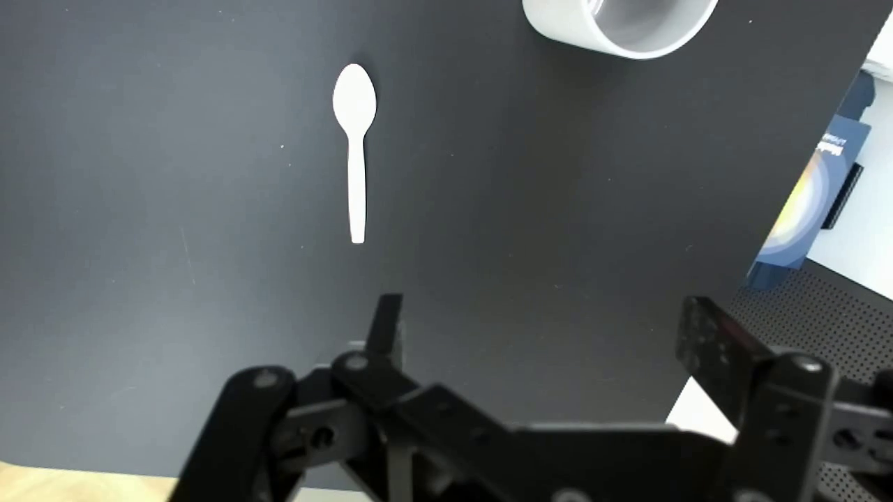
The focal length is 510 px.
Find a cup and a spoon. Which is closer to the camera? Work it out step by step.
Cup: pixel (566, 24), depth ≈ 30.8 cm
Spoon: pixel (355, 105), depth ≈ 39.1 cm
Comparison: 30.8 < 39.1
Closer: cup
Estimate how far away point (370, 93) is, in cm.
38.9
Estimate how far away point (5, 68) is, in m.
0.347
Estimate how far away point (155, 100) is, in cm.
37.1
